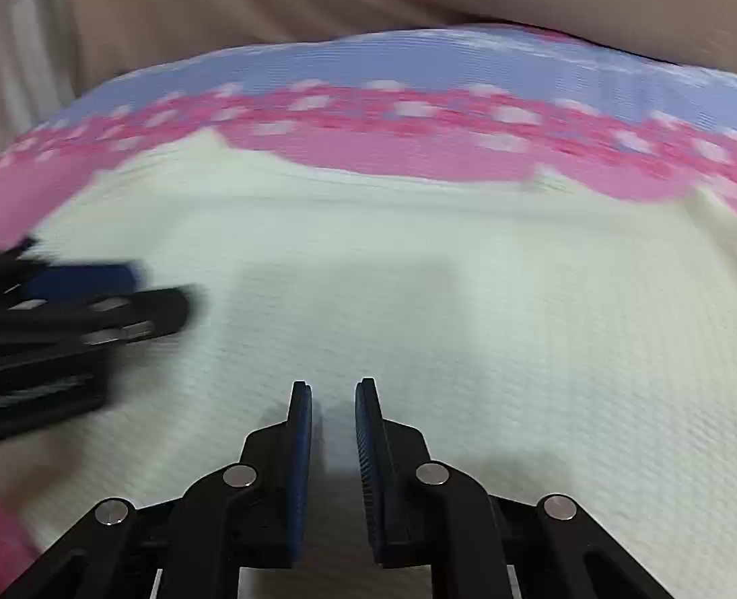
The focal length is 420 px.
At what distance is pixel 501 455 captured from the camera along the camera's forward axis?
12.0cm

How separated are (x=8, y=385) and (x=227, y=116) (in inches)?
15.08

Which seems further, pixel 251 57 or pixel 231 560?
pixel 251 57

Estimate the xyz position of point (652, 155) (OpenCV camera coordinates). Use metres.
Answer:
(0.230, -0.111, 0.262)

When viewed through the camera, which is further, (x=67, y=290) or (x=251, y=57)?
(x=251, y=57)

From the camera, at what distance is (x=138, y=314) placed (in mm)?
132

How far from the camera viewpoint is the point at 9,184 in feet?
1.38

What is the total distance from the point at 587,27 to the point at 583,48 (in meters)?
0.03

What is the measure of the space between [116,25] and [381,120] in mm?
667

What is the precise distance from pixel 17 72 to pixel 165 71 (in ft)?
1.25

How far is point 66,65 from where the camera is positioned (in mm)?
620

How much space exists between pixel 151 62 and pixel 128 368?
31.02 inches

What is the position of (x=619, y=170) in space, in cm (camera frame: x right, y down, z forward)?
(18.5, -9.2, 25.4)

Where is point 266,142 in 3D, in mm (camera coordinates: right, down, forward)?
(-89, -139, 341)

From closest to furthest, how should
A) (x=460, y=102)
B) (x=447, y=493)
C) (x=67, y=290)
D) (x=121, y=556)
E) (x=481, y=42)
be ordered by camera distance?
(x=121, y=556), (x=447, y=493), (x=67, y=290), (x=460, y=102), (x=481, y=42)

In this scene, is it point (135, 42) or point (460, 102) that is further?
point (135, 42)

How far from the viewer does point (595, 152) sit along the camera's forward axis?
27.3 cm

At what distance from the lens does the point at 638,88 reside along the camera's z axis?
0.34 meters

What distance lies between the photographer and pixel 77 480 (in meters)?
0.11

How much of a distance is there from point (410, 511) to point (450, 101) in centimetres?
36.1

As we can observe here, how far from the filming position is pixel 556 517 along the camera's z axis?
6.6 centimetres

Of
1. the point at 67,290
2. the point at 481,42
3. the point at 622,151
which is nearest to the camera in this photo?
the point at 67,290

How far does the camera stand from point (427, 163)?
28.6cm
